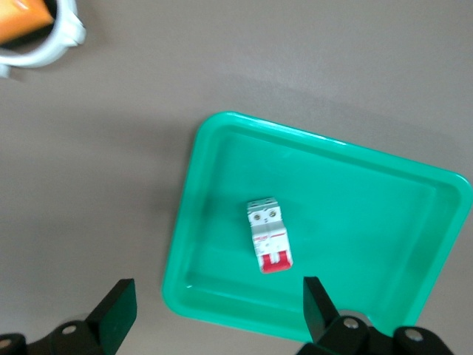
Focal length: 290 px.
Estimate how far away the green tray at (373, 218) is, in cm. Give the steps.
Physical size ≈ 32.7 cm
Edges: (180, 206), (440, 271)
Size in pixels = √((440 − 180)² + (271 − 206)²) = 268 px
Depth = focal length × physical size / size in pixels = 290 × 32.7 / 268 = 35.4 cm
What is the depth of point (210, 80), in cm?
32.2
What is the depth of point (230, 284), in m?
0.384
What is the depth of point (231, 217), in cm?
36.1
